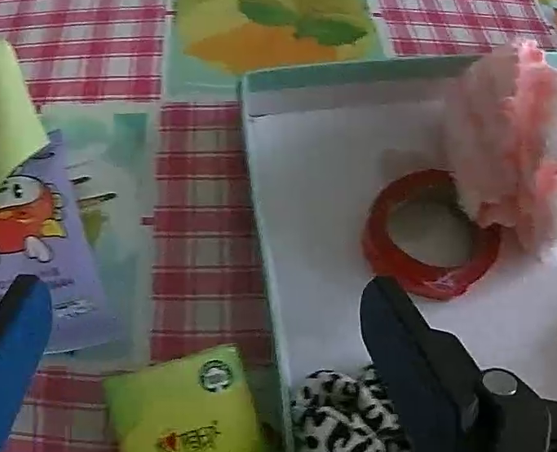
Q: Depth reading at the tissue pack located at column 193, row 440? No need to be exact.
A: 6 in
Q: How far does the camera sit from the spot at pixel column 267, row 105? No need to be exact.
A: 8 in
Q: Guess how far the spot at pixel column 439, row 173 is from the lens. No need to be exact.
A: 8 in
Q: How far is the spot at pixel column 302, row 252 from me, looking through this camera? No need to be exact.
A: 8 in
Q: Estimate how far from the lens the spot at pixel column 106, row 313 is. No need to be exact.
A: 7 in
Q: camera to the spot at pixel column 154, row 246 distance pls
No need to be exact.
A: 8 in
